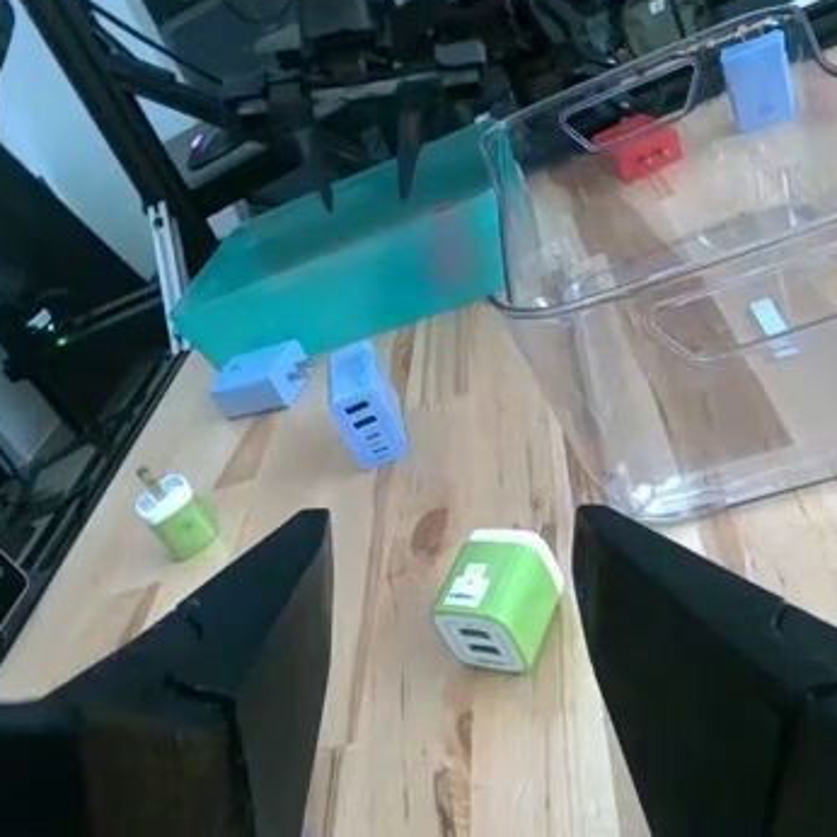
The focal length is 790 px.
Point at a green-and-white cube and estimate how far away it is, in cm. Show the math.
Position in the image: (497, 601)
Opposite edges: (472, 667), (526, 530)
Size in the image = √((526 - 472)² + (667 - 530)²) = 147 px
Actual size ≈ 5.2 cm
Depth = focal length × actual size / size in the image = 790 × 5.2 / 147 = 27.9 cm
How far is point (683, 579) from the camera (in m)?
0.08
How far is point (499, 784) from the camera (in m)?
0.24
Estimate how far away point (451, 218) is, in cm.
49.9
